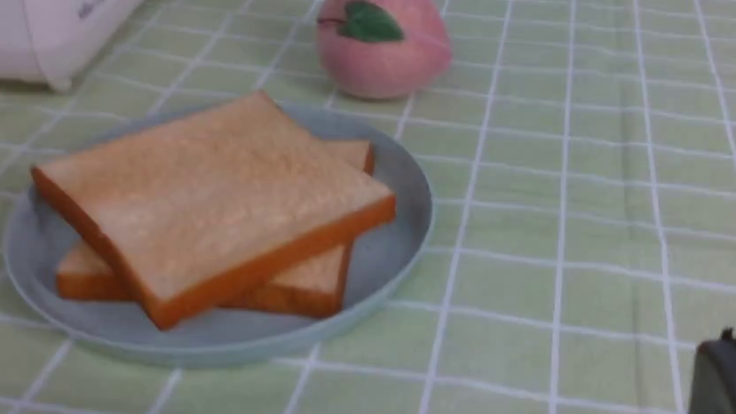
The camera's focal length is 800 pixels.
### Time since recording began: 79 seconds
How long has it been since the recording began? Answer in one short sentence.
It has been 79 seconds since the recording began.

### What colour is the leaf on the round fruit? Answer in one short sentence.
The leaf is green.

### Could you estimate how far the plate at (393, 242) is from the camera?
36.8 centimeters

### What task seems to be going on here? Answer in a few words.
Possibly handling food on a table

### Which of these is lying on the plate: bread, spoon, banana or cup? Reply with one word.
Bread

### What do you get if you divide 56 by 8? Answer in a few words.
The result is 7

